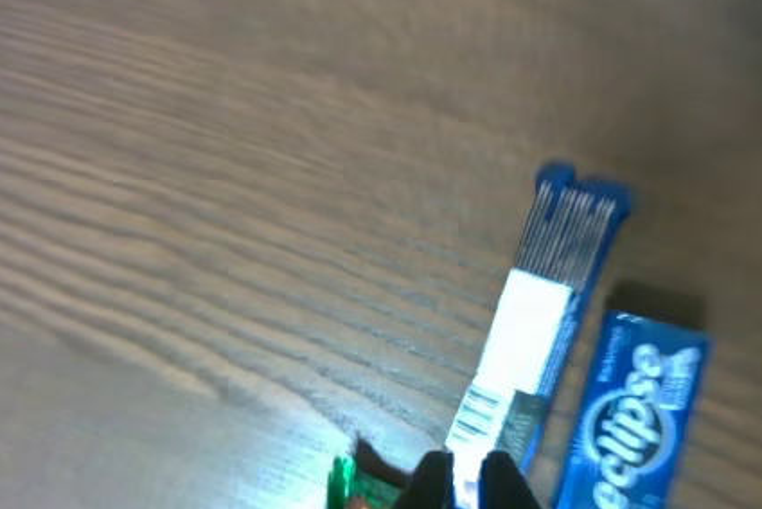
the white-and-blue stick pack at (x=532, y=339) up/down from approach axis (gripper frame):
down by 4.4 cm
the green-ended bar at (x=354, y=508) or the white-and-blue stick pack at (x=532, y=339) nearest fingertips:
the white-and-blue stick pack
